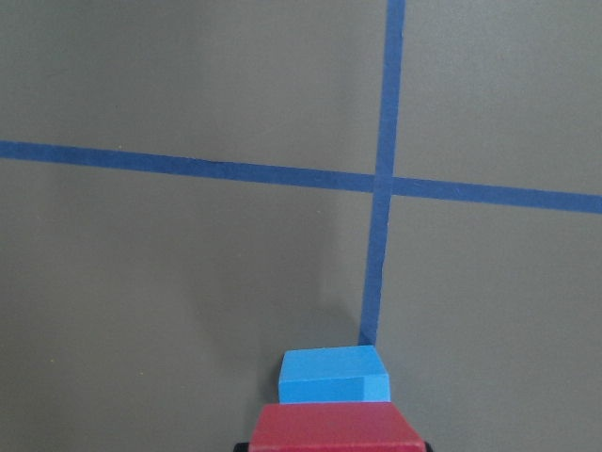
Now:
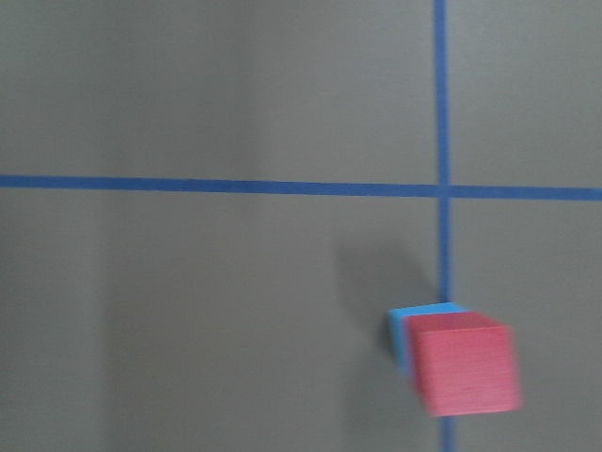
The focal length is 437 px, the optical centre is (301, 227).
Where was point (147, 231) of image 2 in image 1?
out of view
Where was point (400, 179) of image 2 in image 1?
[320, 163]
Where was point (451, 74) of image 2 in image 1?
[405, 19]
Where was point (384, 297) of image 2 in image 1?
[285, 330]
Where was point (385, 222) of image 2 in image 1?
[294, 224]
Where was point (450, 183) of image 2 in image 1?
[391, 174]
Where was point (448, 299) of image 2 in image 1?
[376, 341]
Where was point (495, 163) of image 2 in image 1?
[457, 151]
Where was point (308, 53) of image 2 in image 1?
out of view
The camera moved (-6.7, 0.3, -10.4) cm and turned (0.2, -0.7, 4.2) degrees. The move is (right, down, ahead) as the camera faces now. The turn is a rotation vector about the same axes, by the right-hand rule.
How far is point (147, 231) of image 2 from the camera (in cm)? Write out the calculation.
Match in image 1: out of view, so can't triangulate
Depth ≈ 34.4 cm
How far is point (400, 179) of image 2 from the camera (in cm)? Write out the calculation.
Match in image 1: (320, 163)
Lens distortion: small
Corrected for the turn = (320, 163) rotated by (-0.2, 0.7, -4.2) degrees = (321, 163)
Parallax in x = 321 - 400 = -79 px
Pixels from centre = 321 - 301 = 20 px
Depth = (focal length * move right - pixels from centre * move ahead) / parallax = (437 * (-6.7) - 20 * (-10.4)) / (-79) = (-2927.9 - (-208)) / (-79) = -2719.9 / (-79) = 34.4 cm
